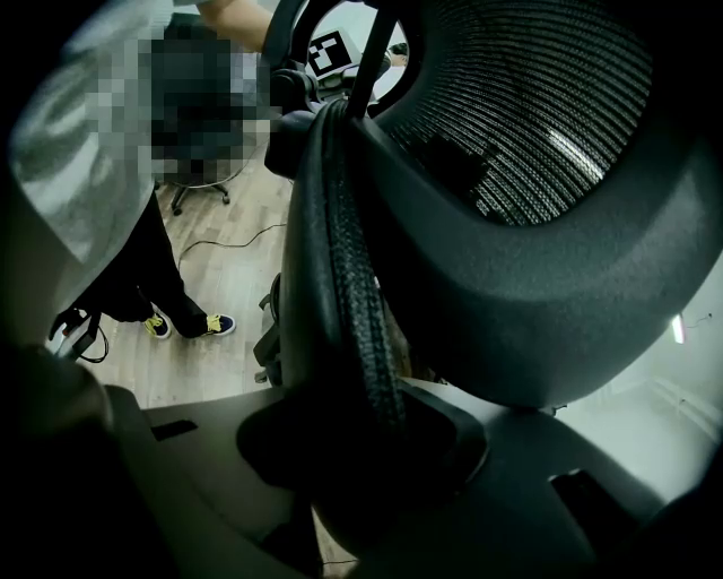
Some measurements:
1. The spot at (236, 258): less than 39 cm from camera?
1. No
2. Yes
1
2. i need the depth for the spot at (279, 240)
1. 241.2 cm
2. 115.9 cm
2
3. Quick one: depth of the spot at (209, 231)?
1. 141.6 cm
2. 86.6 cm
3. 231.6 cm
2
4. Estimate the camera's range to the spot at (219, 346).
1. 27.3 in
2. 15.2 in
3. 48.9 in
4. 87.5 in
1
